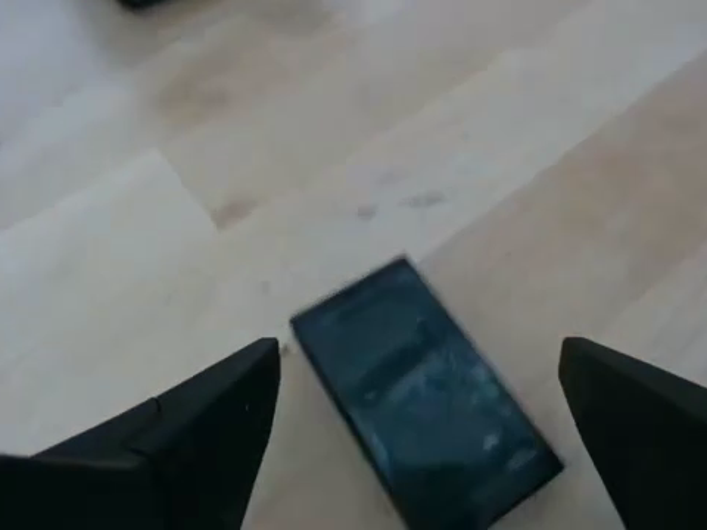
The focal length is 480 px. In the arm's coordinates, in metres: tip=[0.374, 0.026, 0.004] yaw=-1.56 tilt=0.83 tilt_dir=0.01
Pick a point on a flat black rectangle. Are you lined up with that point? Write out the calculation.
Flat black rectangle: at (421, 389)
Going straight down, the gripper lands at: (417, 353)
Error right in the picture ≈ 0.000 m
Error up in the picture ≈ -0.008 m
Picture right, in the arm's axes = (cos(yaw), sin(yaw)) = (cos(-1.56), sin(-1.56)) = (0.011, -1.000)
Picture up, in the arm's axes = (-sin(yaw), cos(yaw)) = (1.000, 0.011)
Move = error right * picture right + error up * picture up = 0.000 * (0.011, -1.000) + (-0.008) * (1.000, 0.011) = (-0.008, 0.000) m
Goal = tip + move = (0.374, 0.026) + (-0.008, 0.000) = (0.366, 0.026) m
Length of the move = sqrt((-0.008)^2 + 0.000^2) = 0.008 m
Lined up (within 0.02 m)? 0.008 < 0.02, so yes
